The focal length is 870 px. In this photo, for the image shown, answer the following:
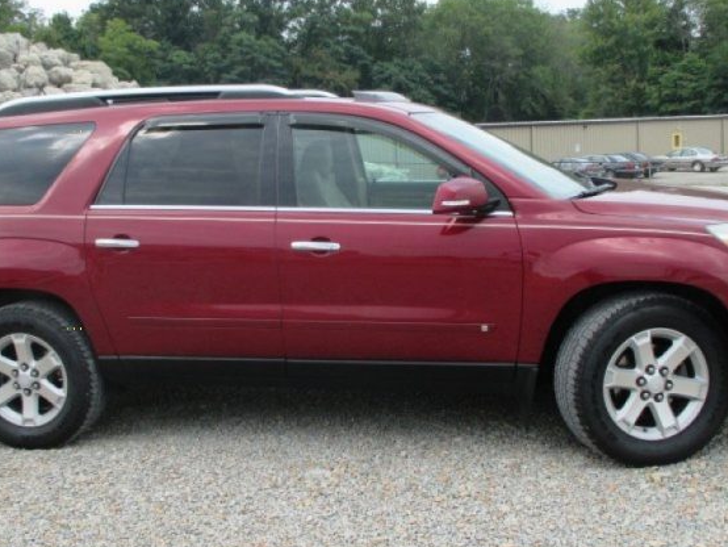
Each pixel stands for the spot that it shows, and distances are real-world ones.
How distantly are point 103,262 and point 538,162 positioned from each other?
95.7 inches

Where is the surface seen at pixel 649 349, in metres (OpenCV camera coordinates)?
(1.31, 0.35, 4.04)

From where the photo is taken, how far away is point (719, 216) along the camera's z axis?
420 cm

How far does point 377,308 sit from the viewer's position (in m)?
4.24

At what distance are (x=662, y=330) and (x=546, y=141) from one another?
50.5 metres

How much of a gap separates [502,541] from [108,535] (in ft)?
5.30

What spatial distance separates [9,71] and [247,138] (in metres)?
17.4

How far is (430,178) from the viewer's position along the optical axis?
435 cm

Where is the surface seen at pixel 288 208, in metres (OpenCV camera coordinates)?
(-0.38, -0.33, 4.34)

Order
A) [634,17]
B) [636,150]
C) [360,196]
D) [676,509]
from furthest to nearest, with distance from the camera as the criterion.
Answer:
[634,17], [636,150], [360,196], [676,509]

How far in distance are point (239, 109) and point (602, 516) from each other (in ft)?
8.62

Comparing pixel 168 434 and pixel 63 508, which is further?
pixel 168 434

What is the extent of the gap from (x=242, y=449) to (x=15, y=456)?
1.20 m

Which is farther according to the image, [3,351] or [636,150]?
[636,150]

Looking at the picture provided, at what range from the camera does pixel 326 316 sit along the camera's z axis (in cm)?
428

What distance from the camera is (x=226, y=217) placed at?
14.3 feet

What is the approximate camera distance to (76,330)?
453cm

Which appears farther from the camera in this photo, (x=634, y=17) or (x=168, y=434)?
(x=634, y=17)

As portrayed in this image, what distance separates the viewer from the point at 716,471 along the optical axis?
405 centimetres

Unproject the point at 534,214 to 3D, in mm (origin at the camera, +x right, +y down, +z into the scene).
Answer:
(808, -279, 4165)

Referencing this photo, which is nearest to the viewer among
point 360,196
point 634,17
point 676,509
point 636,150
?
point 676,509

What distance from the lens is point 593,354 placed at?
403cm

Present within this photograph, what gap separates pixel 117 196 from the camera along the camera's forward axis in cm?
450
